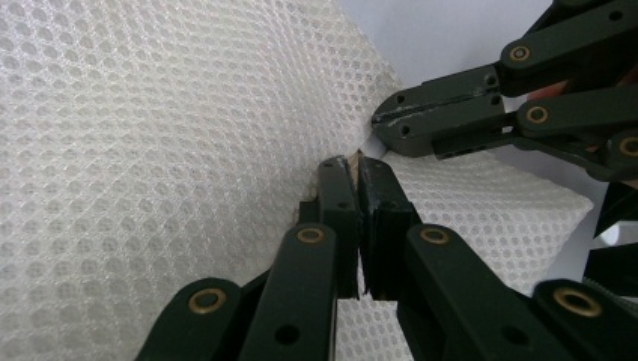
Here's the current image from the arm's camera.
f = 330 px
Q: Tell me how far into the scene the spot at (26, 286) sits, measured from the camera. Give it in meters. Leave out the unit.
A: 0.074
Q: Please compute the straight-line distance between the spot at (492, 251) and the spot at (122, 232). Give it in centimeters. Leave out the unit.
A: 10.4
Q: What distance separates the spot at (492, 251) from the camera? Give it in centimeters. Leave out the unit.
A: 9.7
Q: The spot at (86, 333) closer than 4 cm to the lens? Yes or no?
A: no
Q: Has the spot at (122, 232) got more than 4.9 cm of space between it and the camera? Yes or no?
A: yes
